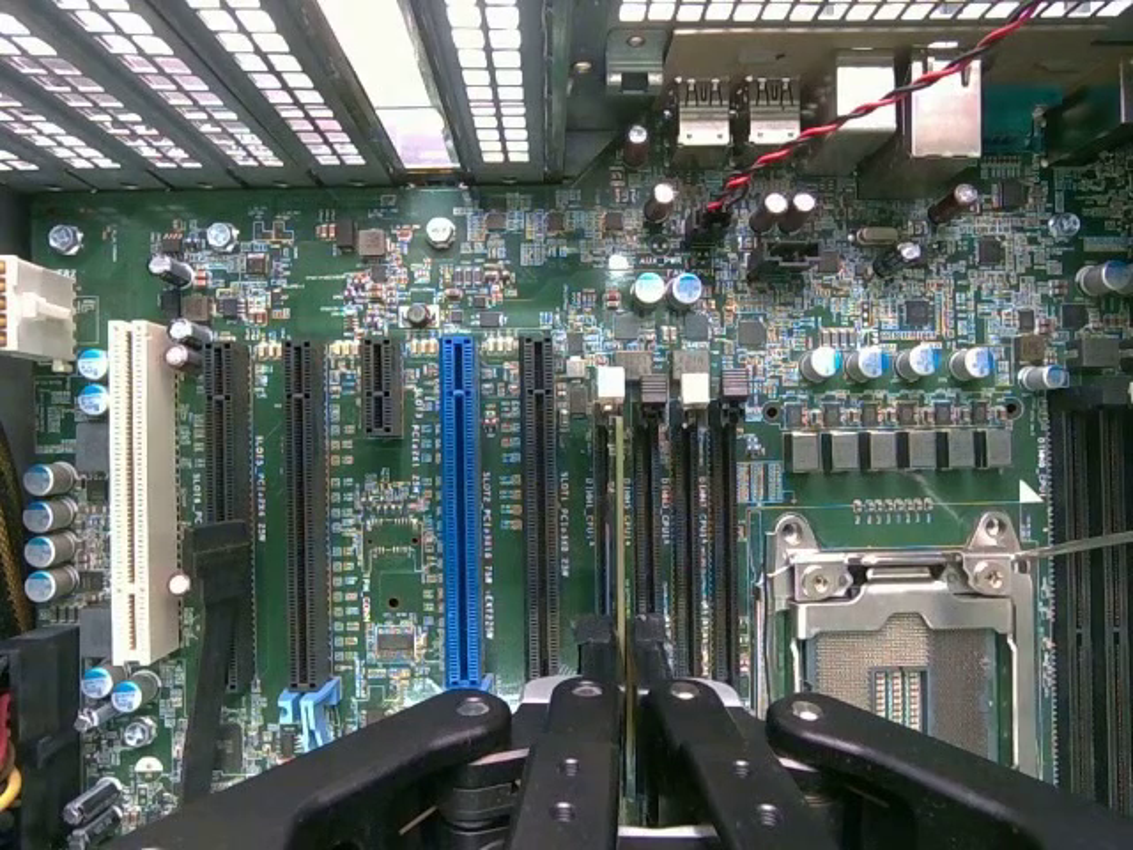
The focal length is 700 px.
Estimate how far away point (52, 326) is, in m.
0.18
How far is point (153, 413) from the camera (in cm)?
17.7
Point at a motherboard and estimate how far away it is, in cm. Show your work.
Position in the image: (470, 420)
Edge pixels: (76, 505), (1050, 453)
Apparent size = sqrt((1050 - 76)^2 + (505 - 453)^2) = 975 px
Actual size: about 26.7 cm
Depth = focal length * actual size / apparent size = 700 * 26.7 / 975 = 19.2 cm
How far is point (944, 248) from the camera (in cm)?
19.1
